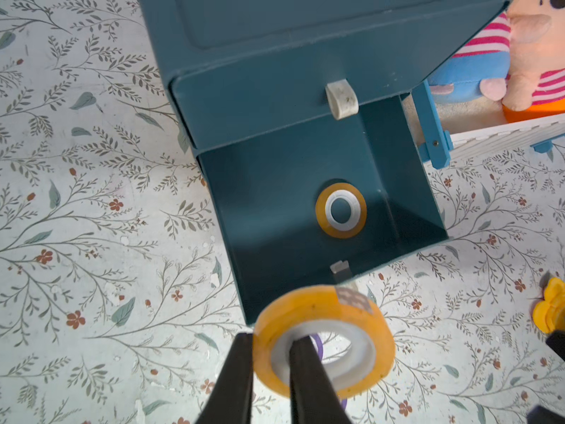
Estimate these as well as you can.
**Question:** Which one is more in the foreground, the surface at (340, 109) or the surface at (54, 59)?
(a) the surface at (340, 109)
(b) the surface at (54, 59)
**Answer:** a

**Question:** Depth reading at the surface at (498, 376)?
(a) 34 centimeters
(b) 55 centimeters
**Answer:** a

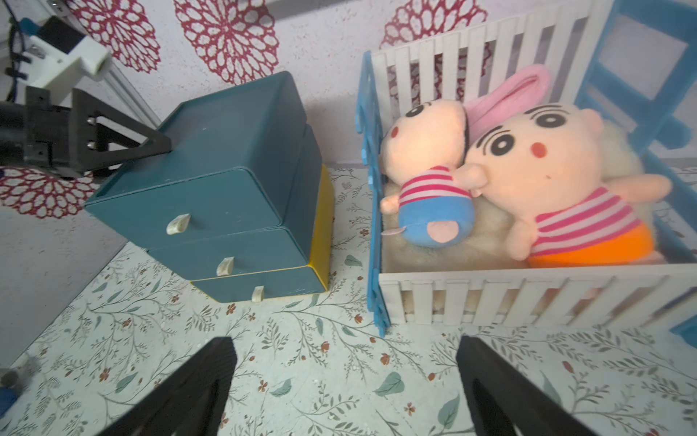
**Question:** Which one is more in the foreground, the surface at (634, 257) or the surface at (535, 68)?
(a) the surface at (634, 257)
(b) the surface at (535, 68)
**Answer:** a

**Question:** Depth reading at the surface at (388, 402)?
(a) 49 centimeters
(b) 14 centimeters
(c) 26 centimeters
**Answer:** c

